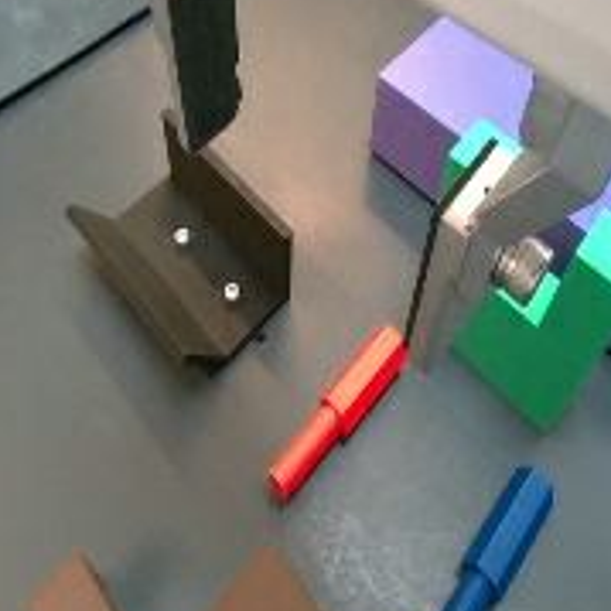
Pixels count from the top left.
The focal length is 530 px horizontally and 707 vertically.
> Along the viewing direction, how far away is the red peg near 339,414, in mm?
~295 millimeters
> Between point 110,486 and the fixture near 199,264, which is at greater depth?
The fixture near 199,264
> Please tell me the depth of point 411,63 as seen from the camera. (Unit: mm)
~381 millimeters
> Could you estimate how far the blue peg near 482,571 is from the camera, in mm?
~260 millimeters
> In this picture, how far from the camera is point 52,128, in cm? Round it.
~42 centimeters
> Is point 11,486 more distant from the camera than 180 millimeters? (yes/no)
Yes
